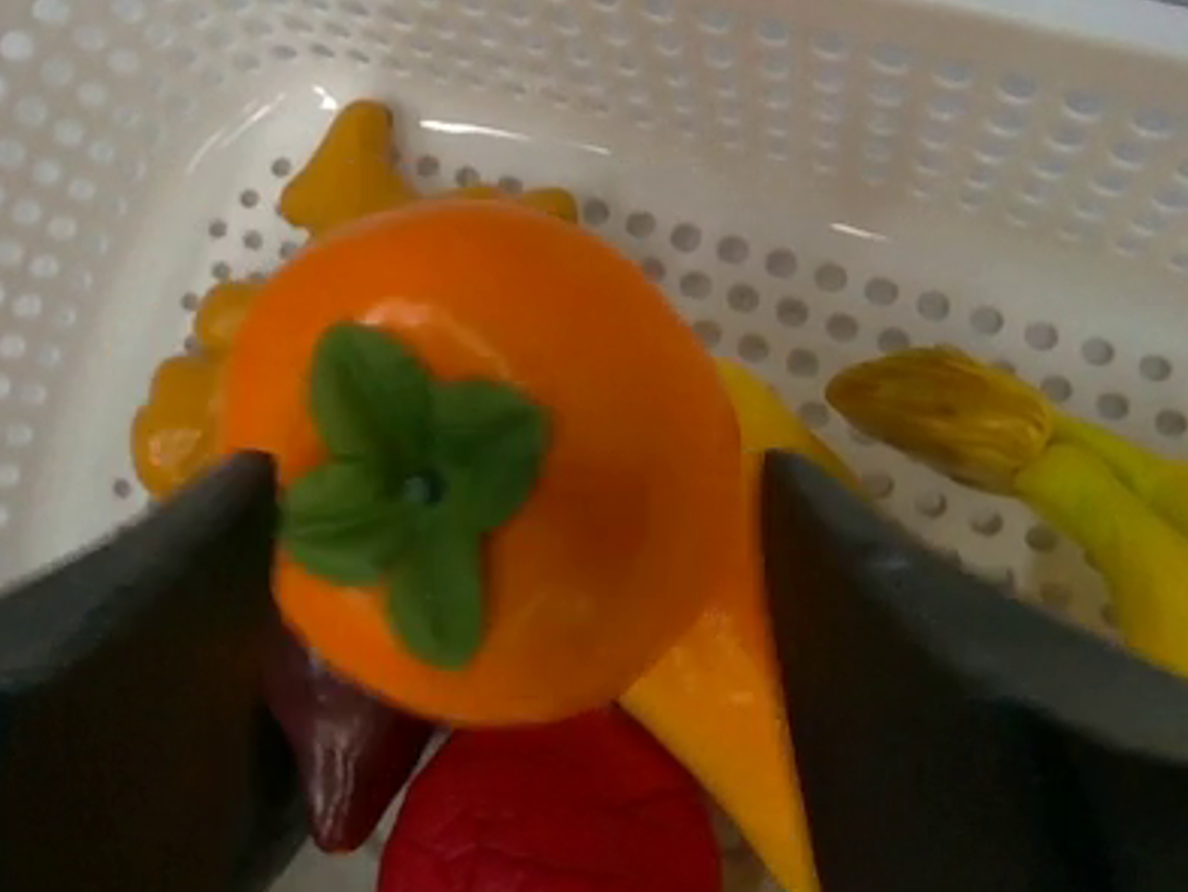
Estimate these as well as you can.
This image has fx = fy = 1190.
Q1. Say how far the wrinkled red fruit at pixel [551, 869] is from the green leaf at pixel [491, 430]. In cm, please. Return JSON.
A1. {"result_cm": 10.8}

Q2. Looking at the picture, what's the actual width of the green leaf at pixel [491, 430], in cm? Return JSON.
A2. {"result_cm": 1.3}

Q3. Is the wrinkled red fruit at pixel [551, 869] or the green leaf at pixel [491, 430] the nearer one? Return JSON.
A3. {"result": "green leaf"}

